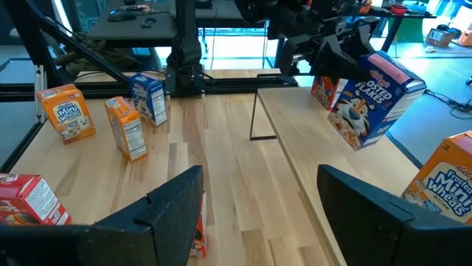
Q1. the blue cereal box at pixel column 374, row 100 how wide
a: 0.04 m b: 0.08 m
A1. b

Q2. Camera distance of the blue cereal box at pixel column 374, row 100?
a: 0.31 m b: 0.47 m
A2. a

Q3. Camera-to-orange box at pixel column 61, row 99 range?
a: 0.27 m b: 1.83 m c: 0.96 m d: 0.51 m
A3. d

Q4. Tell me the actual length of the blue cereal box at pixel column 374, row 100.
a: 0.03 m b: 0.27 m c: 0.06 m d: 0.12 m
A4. d

